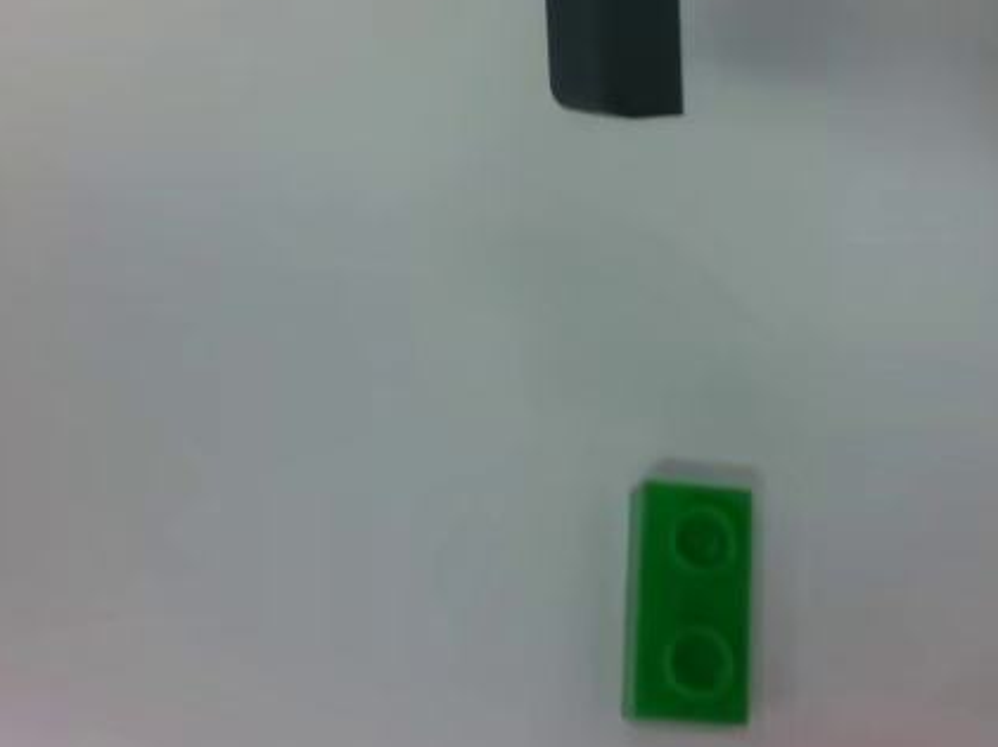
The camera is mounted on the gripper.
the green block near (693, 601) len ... 36 mm
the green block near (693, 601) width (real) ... 17 mm
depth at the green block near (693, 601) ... 192 mm
